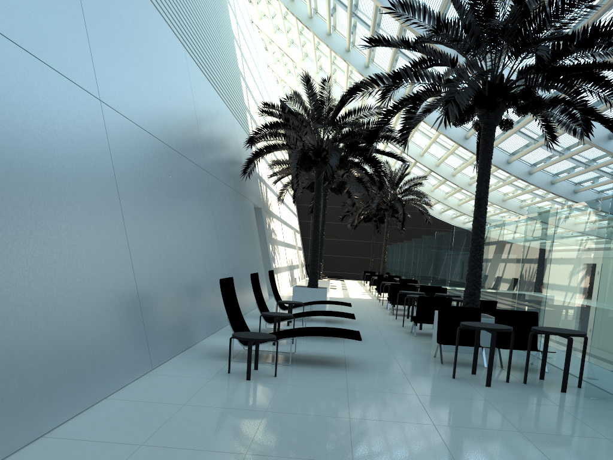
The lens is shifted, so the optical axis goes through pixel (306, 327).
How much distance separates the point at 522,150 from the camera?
61.9ft

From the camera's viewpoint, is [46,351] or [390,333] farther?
[390,333]

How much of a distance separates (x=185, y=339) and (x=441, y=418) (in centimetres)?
432

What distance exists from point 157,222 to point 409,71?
17.4ft

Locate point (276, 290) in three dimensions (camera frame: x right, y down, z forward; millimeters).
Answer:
(-757, -926, 13070)

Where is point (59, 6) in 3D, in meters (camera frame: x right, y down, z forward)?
(-2.60, -3.37, 5.49)

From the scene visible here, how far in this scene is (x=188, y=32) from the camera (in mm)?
11403

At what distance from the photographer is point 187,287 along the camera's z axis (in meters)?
8.57

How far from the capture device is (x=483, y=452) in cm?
439

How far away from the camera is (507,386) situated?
274 inches

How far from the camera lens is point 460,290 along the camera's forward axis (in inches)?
585

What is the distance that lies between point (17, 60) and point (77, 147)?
1002 millimetres

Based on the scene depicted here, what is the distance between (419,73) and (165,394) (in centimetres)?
738

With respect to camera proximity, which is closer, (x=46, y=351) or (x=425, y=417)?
(x=46, y=351)

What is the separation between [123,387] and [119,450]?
1.86 meters

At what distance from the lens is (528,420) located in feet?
17.8

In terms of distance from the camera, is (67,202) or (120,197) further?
(120,197)

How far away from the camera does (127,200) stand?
6.56 metres

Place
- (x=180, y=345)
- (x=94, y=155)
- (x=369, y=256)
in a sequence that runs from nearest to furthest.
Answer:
1. (x=94, y=155)
2. (x=180, y=345)
3. (x=369, y=256)

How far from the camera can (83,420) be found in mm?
4552

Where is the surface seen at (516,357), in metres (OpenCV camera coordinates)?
(3.76, 0.54, 9.33)

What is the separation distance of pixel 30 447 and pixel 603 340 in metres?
6.33

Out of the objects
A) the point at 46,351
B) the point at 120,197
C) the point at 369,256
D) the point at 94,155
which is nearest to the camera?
the point at 46,351
